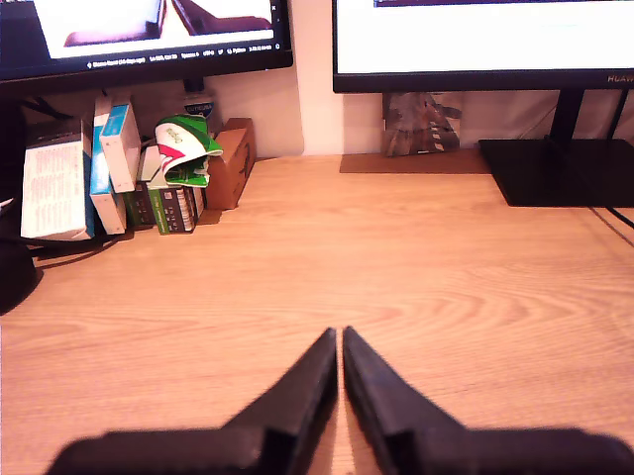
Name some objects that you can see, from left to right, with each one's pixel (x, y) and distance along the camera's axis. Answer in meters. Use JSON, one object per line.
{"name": "black rounded object", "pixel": [19, 277], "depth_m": 0.357}
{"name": "black computer monitor", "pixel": [47, 46], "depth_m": 0.422}
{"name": "white box", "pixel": [56, 205], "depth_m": 0.396}
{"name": "white box", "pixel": [110, 206], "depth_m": 0.408}
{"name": "white box", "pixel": [120, 142], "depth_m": 0.396}
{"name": "brown box", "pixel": [229, 172], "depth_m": 0.469}
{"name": "black computer monitor", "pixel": [571, 47], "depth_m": 0.427}

